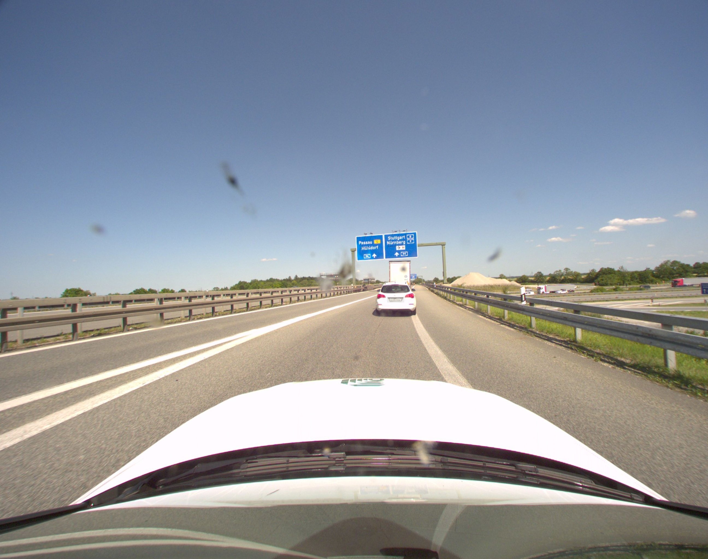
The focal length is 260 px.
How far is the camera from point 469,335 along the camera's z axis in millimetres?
7318

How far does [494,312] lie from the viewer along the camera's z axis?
12.2 m

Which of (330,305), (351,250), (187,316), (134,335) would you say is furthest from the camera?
(351,250)

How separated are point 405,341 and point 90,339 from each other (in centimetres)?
851

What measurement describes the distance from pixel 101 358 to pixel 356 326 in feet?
20.3

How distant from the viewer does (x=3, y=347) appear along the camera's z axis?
23.2ft

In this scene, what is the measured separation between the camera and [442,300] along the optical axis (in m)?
20.7

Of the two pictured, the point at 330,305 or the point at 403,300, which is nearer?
the point at 403,300

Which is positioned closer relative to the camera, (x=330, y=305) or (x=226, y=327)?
(x=226, y=327)

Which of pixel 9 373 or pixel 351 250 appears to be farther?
pixel 351 250

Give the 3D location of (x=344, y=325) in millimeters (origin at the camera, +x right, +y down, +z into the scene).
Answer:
(-499, 1619, 9158)

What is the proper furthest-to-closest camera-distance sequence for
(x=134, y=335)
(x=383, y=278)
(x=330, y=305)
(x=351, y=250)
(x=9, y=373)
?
1. (x=351, y=250)
2. (x=383, y=278)
3. (x=330, y=305)
4. (x=134, y=335)
5. (x=9, y=373)

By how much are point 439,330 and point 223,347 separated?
5.96 metres

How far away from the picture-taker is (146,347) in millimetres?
6140

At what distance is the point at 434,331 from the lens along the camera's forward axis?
25.8 feet

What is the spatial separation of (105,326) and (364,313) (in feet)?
36.8

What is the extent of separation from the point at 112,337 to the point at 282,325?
466 centimetres

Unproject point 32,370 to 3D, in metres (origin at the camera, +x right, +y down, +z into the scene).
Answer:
(-5.70, 1.59, 4.63)

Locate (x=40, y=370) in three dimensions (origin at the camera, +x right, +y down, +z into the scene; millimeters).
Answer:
(-5557, 1598, 4620)

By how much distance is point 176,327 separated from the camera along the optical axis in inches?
360

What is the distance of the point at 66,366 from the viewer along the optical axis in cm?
481

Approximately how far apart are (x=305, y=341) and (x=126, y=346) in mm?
4267

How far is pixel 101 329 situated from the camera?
387 inches
